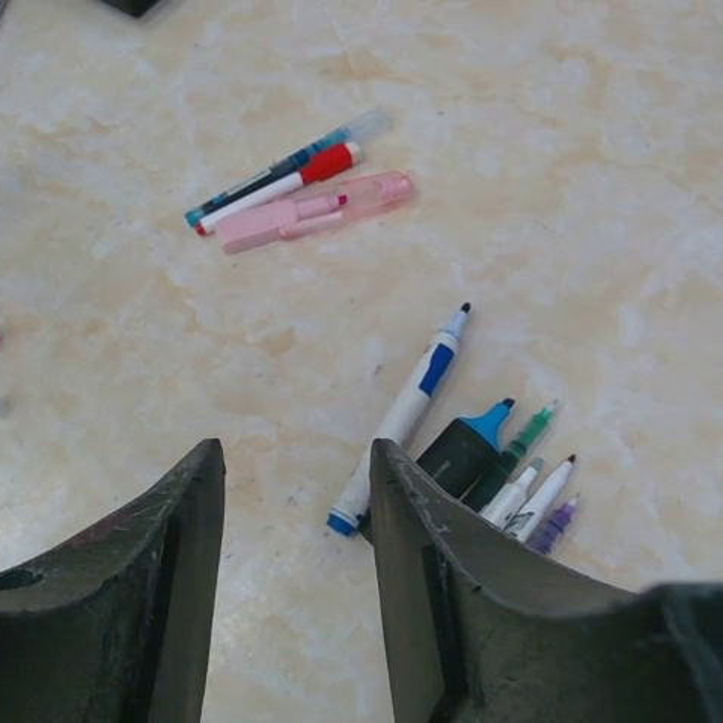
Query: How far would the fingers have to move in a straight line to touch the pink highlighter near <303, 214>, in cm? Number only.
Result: 26
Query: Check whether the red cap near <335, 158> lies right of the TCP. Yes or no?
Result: Yes
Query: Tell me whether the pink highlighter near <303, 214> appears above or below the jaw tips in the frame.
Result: Above
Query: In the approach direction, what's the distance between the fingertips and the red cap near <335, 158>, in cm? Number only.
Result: 27
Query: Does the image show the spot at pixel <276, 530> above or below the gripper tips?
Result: Below
